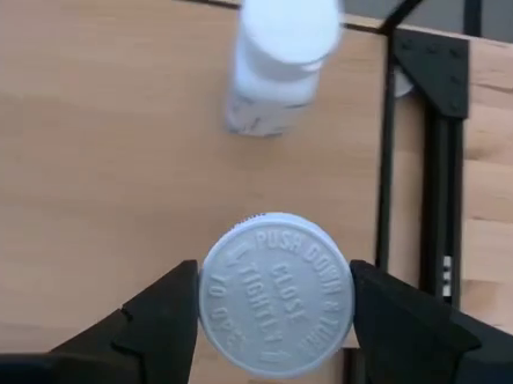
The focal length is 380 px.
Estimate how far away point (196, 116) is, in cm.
22.0
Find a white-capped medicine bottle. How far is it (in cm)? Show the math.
Location: (278, 294)
Edges: (276, 213), (276, 377)
Apparent size = 377 − 213 = 164 px
Real size ≈ 4.6 cm
Distance = focal length × real size ÷ apparent size = 380 × 4.6 ÷ 164 = 10.7 cm
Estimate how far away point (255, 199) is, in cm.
22.0
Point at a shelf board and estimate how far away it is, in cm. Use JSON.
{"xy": [49, 174], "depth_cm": 20.6}
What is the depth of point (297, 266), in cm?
10.6
